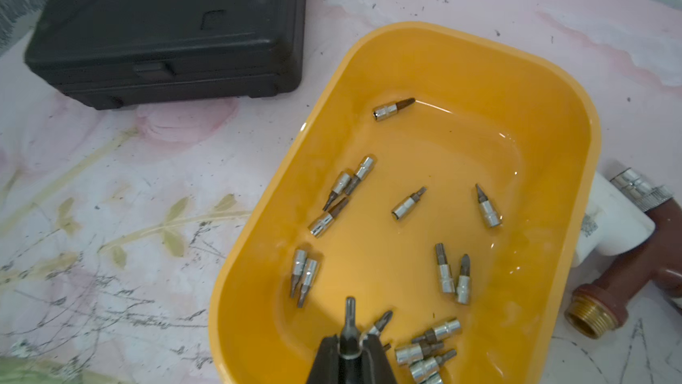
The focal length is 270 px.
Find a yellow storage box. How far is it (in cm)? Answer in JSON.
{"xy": [457, 38], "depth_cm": 18.6}
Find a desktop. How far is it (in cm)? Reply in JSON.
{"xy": [89, 194], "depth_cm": 25.5}
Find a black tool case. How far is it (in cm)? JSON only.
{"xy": [164, 22], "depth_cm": 21.9}
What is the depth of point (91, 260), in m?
0.23
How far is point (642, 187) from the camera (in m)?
0.19
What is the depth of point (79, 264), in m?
0.23
